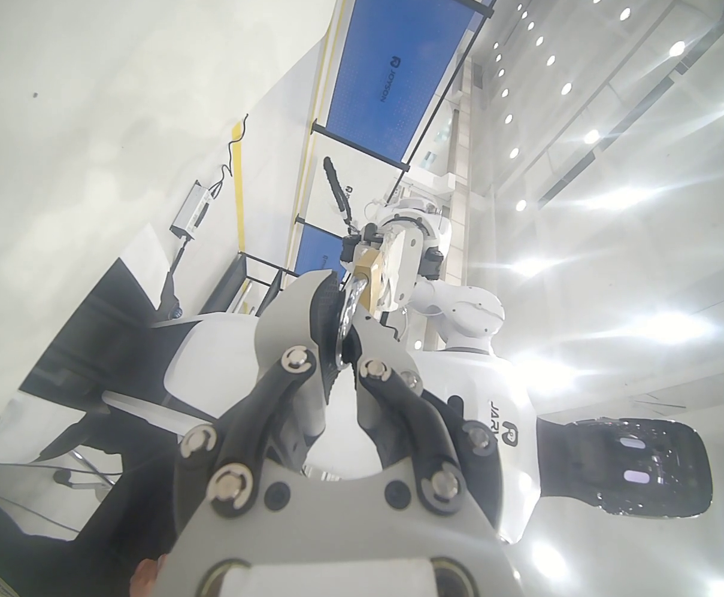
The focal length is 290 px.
Along the camera's viewing axis, pixel (526, 132) is 17 feet out.
From the viewpoint of this photo, pixel (376, 58) is 8 feet away.
The range from the camera to pixel (538, 80) is 16 feet.
Pixel (533, 55) lies at roughly 17 feet from the camera.
The additional distance from the camera to pixel (593, 573), beyond pixel (572, 451), is 7 feet.
